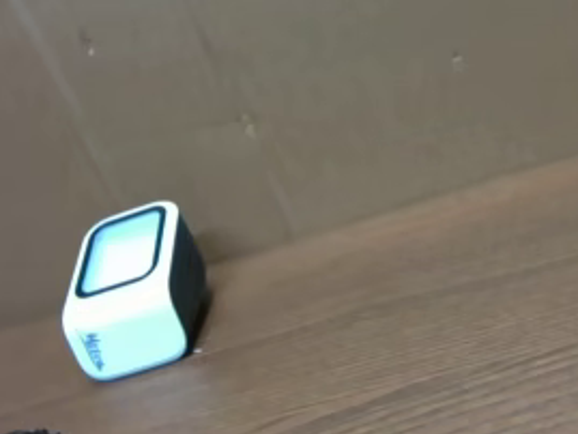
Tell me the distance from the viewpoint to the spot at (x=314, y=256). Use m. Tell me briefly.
It's 0.610 m away.
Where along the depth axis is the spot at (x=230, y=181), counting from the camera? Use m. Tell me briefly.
0.651 m.
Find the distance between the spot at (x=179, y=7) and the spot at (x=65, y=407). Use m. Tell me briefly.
Straight line: 0.327 m.
